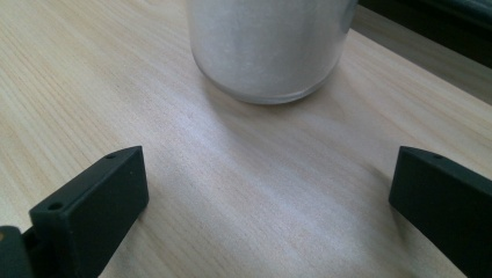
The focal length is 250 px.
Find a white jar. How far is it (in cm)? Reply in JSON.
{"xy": [269, 46], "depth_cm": 11.0}
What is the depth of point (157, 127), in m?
0.14
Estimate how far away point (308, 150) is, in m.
0.14
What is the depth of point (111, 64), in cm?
16.6
